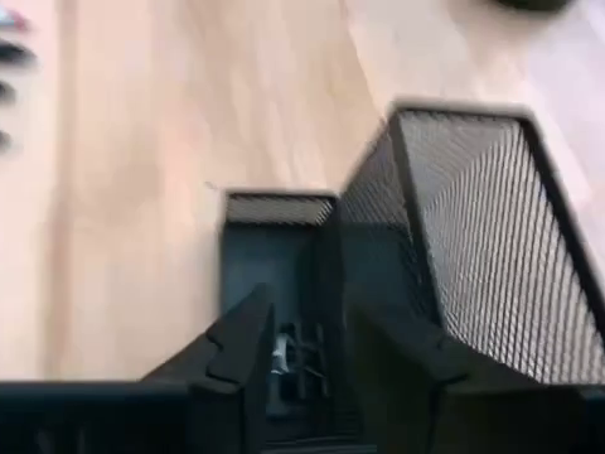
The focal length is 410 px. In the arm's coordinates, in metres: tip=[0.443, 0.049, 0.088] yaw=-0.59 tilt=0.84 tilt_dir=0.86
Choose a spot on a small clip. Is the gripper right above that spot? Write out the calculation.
Small clip: pixel (293, 357)
Where the gripper would land: (264, 356)
Error right in the image ≈ 0.013 m
Error up in the image ≈ -0.001 m
Image right, in the arm's axes = (cos(yaw), sin(yaw)) = (cos(-0.59), sin(-0.59)) = (0.831, -0.556)
Image up, in the arm's axes = (-sin(yaw), cos(yaw)) = (0.556, 0.831)
Move = error right × image right + error up × image up = 0.013 × (0.831, -0.556) + (-0.001) × (0.556, 0.831) = (0.010, -0.008) m
Goal = tip + move = (0.443, 0.049) + (0.010, -0.008) = (0.453, 0.041) m
Distance to move = √(0.010² + (-0.008)²) = 0.013 m
Lined up (within 0.02 m)? 0.013 < 0.02, so yes
